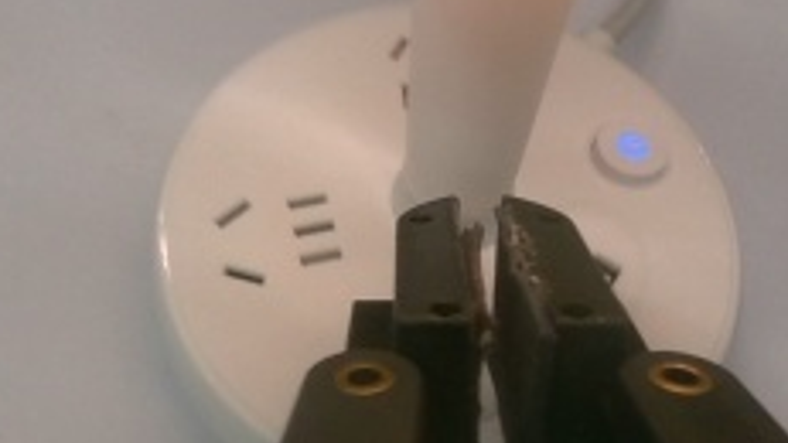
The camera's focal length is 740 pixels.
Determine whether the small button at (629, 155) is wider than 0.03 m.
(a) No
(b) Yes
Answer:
(a)
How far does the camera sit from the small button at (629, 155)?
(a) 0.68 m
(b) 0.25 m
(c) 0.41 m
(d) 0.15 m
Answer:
(d)
